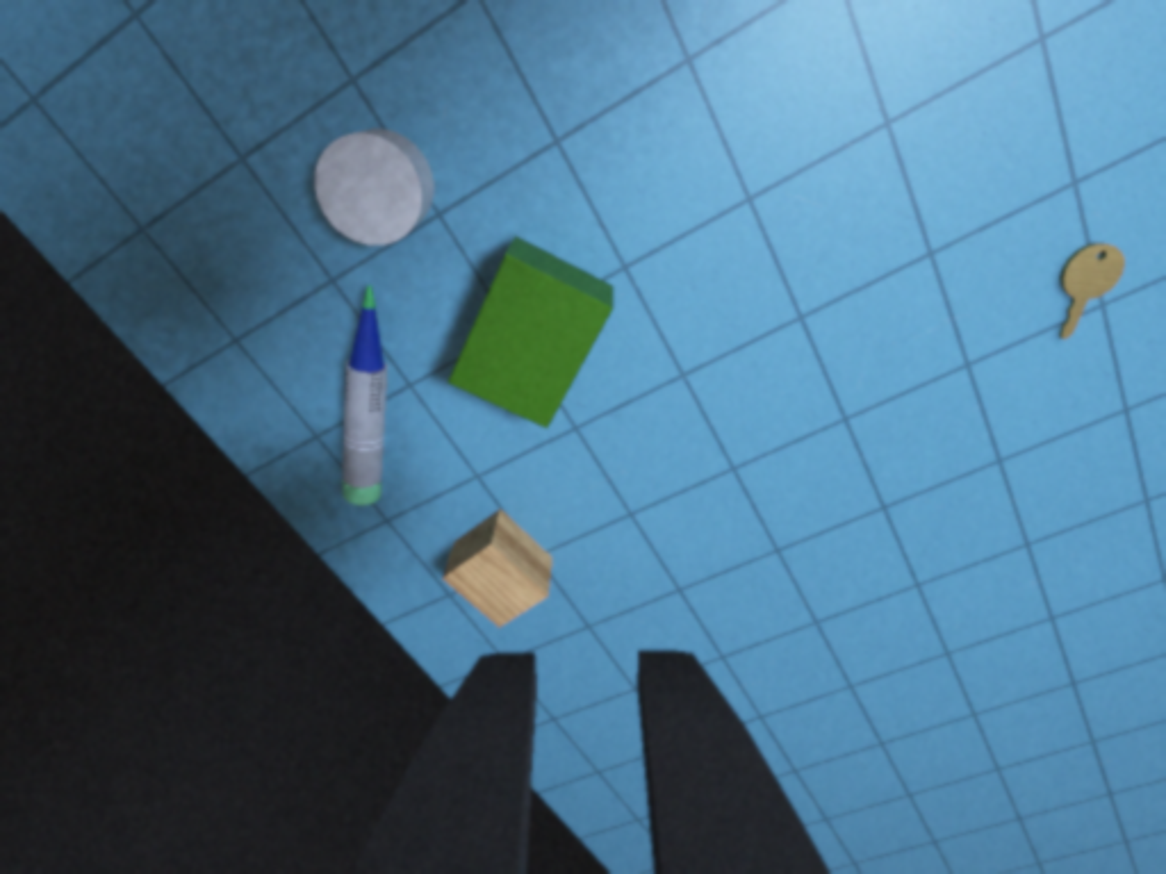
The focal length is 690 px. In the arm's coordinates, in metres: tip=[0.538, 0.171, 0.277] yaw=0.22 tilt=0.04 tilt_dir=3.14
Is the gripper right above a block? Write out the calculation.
Block: at (531, 333)
Going straight down, the gripper lands at: (599, 275)
Offset right in the picture: about -0.028 m
Offset up in the picture: about -0.014 m
Picture right, in the arm's axes = (cos(yaw), sin(yaw)) = (cos(0.22), sin(0.22)) = (0.976, 0.218)
Picture up, in the arm's axes = (-sin(yaw), cos(yaw)) = (-0.218, 0.976)
Move = offset right * picture right + offset up * picture up = -0.028 * (0.976, 0.218) + (-0.014) * (-0.218, 0.976) = (-0.024, -0.020) m
New position = tip + move = (0.538, 0.171) + (-0.024, -0.020) = (0.514, 0.151) m
Length of the move = sqrt((-0.024)^2 + (-0.020)^2) = 0.031 m
Lined up (within 0.02 m)? 0.031 >= 0.02, so no
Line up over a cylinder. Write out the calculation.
Cylinder: at (374, 185)
Going straight down, the gripper lands at: (599, 275)
Offset right in the picture: about -0.087 m
Offset up in the picture: about 0.041 m
Picture right, in the arm's axes = (cos(yaw), sin(yaw)) = (cos(0.22), sin(0.22)) = (0.976, 0.218)
Picture up, in the arm's axes = (-sin(yaw), cos(yaw)) = (-0.218, 0.976)
Move = offset right * picture right + offset up * picture up = -0.087 * (0.976, 0.218) + 0.041 * (-0.218, 0.976) = (-0.094, 0.021) m
New position = tip + move = (0.538, 0.171) + (-0.094, 0.021) = (0.444, 0.192) m
Length of the move = sqrt((-0.094)^2 + 0.021^2) = 0.096 m
Lined up already (within 0.02 m)? 0.096 >= 0.02, so no
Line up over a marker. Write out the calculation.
Marker: at (365, 410)
Going straight down, the gripper lands at: (599, 275)
Offset right in the picture: about -0.107 m
Offset up in the picture: about -0.058 m
Picture right, in the arm's axes = (cos(yaw), sin(yaw)) = (cos(0.22), sin(0.22)) = (0.976, 0.218)
Picture up, in the arm's axes = (-sin(yaw), cos(yaw)) = (-0.218, 0.976)
Move = offset right * picture right + offset up * picture up = -0.107 * (0.976, 0.218) + (-0.058) * (-0.218, 0.976) = (-0.092, -0.080) m
New position = tip + move = (0.538, 0.171) + (-0.092, -0.080) = (0.446, 0.091) m
Length of the move = sqrt((-0.092)^2 + (-0.080)^2) = 0.122 m
Lined up already (within 0.02 m)? 0.122 >= 0.02, so no
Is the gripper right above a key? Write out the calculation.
Key: at (1089, 278)
Going straight down, the gripper lands at: (599, 275)
Offset right in the picture: about 0.208 m
Offset up in the picture: about -0.001 m
Picture right, in the arm's axes = (cos(yaw), sin(yaw)) = (cos(0.22), sin(0.22)) = (0.976, 0.218)
Picture up, in the arm's axes = (-sin(yaw), cos(yaw)) = (-0.218, 0.976)
Move = offset right * picture right + offset up * picture up = 0.208 * (0.976, 0.218) + (-0.001) * (-0.218, 0.976) = (0.203, 0.044) m
New position = tip + move = (0.538, 0.171) + (0.203, 0.044) = (0.741, 0.215) m
Length of the move = sqrt(0.203^2 + 0.044^2) = 0.208 m
Lined up (within 0.02 m)? 0.208 >= 0.02, so no
